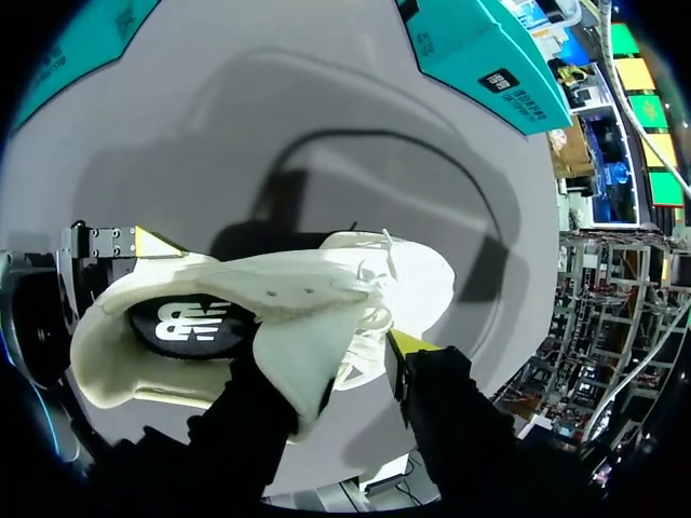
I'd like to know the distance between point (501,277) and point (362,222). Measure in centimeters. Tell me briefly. Approximately 28.2 cm.
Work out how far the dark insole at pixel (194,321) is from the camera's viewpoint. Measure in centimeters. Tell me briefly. I'd estimate 12.1 cm.
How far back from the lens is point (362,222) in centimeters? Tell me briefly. Depth: 21.3 cm.
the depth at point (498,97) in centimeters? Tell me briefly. 26.2 cm, roughly.
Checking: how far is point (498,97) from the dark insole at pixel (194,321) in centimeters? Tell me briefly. The distance is about 48.6 cm.
